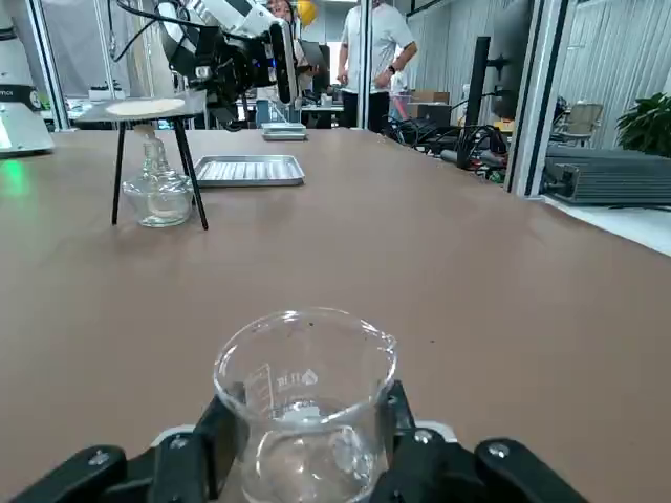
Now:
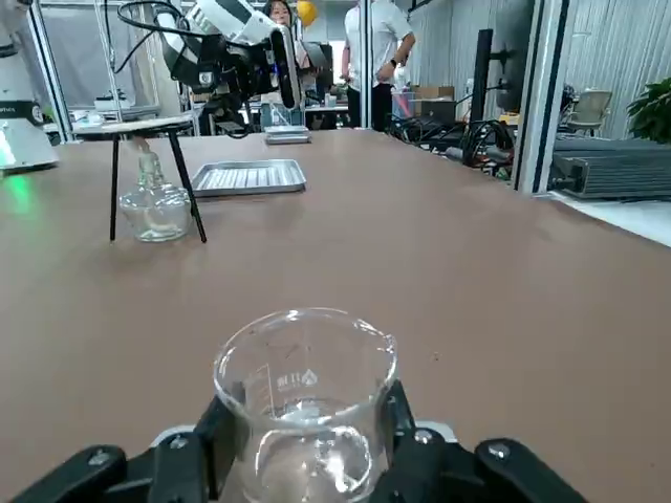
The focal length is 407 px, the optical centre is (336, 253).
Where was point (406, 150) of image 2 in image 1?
[402, 151]
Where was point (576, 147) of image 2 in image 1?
[567, 154]
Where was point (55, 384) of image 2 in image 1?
[65, 353]
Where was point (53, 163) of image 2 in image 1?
[49, 150]
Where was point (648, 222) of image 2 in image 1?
[635, 228]
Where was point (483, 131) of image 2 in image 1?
[478, 136]
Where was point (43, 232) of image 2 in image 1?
[43, 214]
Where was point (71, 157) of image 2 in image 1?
[67, 144]
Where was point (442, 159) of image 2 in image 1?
[437, 161]
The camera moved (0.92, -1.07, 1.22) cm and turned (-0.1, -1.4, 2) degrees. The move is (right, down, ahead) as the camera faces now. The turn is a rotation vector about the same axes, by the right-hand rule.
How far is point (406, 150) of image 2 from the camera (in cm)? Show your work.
In image 1: (402, 151)
Lens distortion: small
Corrected for the turn = (402, 151) rotated by (0.1, 1.4, -2) degrees = (409, 147)
Shift in x = 409 - 406 = 3 px, too small to triangulate
Depth by eye ≈ 111.1 cm
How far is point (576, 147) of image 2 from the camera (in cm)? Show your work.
In image 1: (567, 154)
Lens distortion: small
Corrected for the turn = (567, 154) rotated by (0.1, 1.4, -2) degrees = (577, 144)
Shift in y = 144 - 147 = -3 px, too small to triangulate
Depth by eye ≈ 75.8 cm
